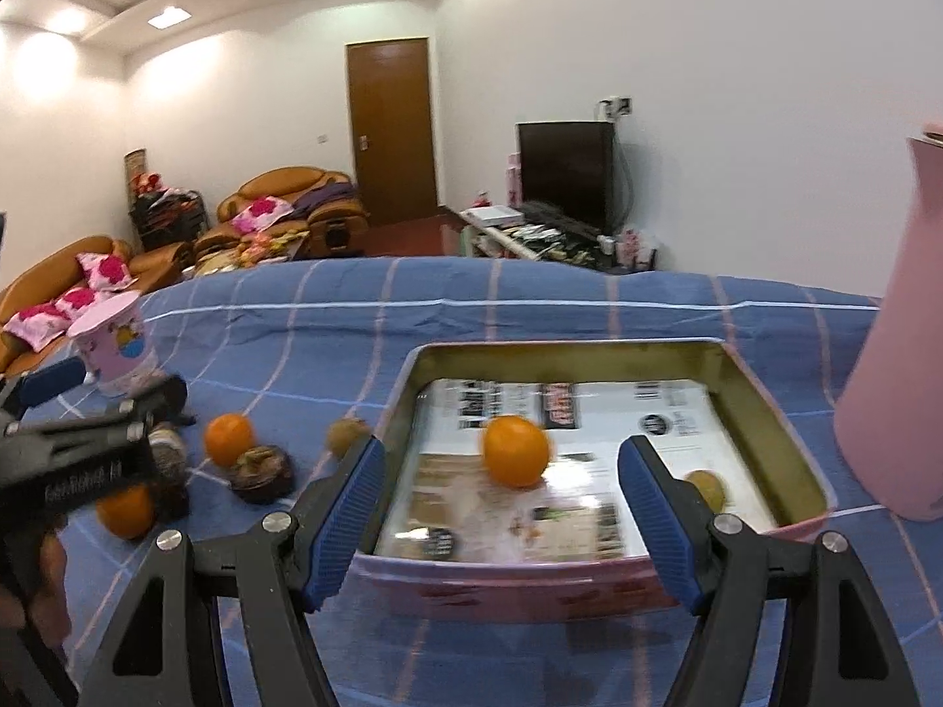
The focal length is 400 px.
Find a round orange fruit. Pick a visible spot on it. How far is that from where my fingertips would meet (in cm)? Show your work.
Where the fingertips would meet: at (502, 446), depth ~ 12.9 cm
Round orange fruit: at (514, 447), depth ~ 19.3 cm
Forward = object depth - fingertip depth = 19.3 - 12.9 = 6.4 cm
Right of the fingertips ~ 0.7 cm
Down from the fingertips ~ 1.8 cm
Total distance = sqrt(forward**2 + right**2 + down**2) = sqrt(6.4**2 + 0.7**2 + 1.8**2) = 6.7 cm
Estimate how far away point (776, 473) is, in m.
0.161
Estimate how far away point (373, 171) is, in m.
3.880
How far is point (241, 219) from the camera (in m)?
2.809
